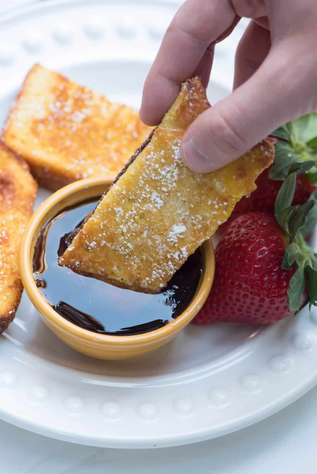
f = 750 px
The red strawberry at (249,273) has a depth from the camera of 0.26 meters.
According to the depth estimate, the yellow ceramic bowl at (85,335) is 0.25 meters from the camera.
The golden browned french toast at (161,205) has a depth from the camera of 0.25 meters.
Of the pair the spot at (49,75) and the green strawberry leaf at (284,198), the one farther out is the spot at (49,75).
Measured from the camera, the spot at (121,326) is 0.25 meters away.
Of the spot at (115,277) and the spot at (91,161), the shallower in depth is the spot at (115,277).
